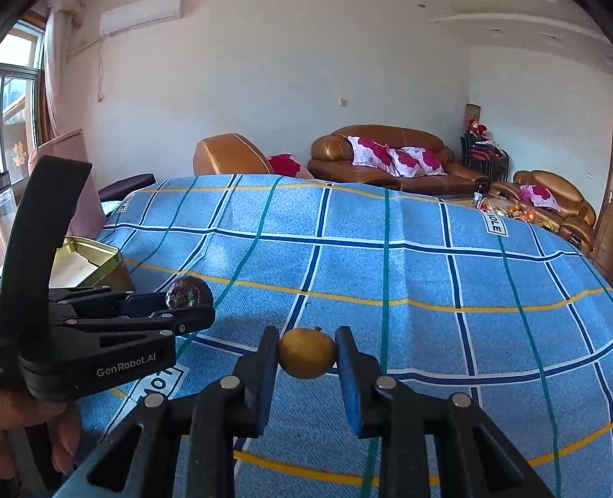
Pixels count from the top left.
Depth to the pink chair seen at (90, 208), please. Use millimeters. 363 millimeters.
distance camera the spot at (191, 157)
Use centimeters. 216.4 centimeters.
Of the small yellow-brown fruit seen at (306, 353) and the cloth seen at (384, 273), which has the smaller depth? The small yellow-brown fruit.
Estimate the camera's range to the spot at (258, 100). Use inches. 85.0 inches.
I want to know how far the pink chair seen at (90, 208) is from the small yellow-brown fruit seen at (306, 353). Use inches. 20.5 inches.
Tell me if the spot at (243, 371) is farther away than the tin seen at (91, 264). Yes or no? No.
